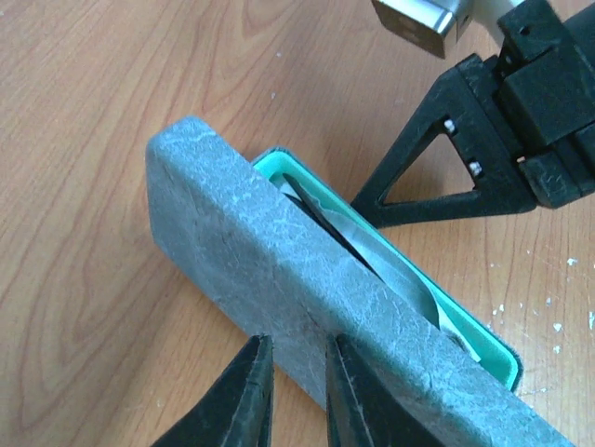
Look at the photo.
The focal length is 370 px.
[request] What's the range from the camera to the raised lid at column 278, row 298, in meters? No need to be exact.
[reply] 0.11
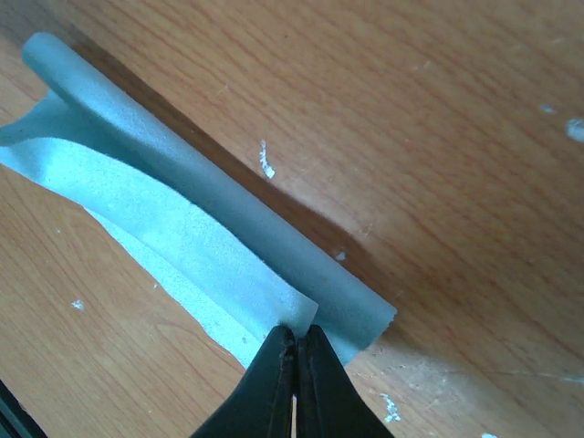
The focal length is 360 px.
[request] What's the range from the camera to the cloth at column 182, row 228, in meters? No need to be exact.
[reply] 0.10
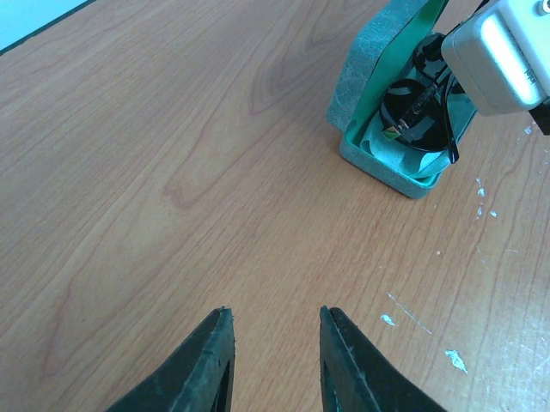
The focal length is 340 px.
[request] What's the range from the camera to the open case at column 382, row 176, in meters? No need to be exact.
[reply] 0.22
